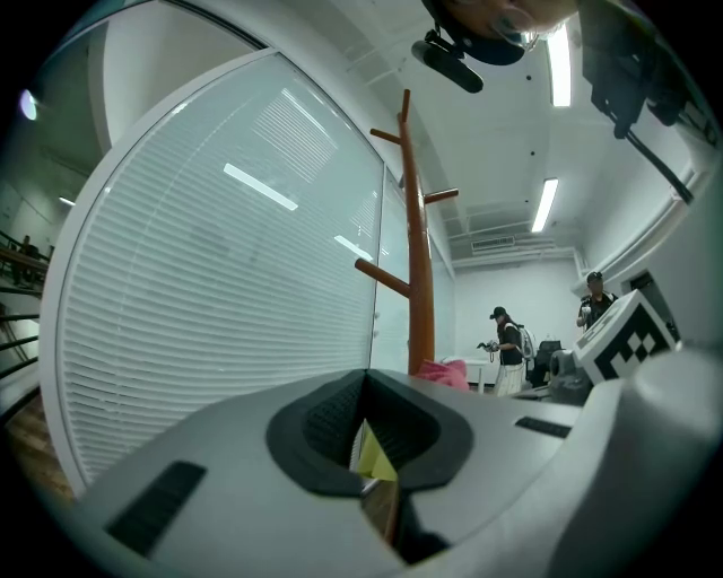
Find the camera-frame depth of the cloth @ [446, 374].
about 160 millimetres

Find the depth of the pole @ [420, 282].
about 211 millimetres

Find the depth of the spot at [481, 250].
about 2965 millimetres

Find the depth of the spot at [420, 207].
about 250 millimetres

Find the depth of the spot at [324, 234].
about 644 millimetres

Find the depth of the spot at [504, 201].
about 2156 millimetres

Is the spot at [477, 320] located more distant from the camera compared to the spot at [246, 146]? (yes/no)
yes

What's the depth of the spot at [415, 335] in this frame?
about 196 millimetres

